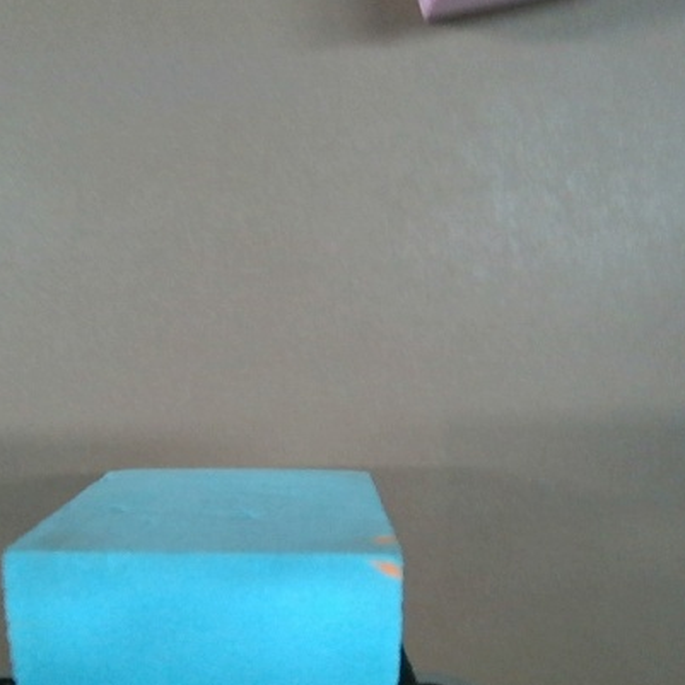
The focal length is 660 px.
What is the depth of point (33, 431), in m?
0.207
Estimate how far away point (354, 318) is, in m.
0.205
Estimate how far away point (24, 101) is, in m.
0.196
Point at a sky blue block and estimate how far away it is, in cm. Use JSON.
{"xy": [224, 600], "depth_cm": 9.3}
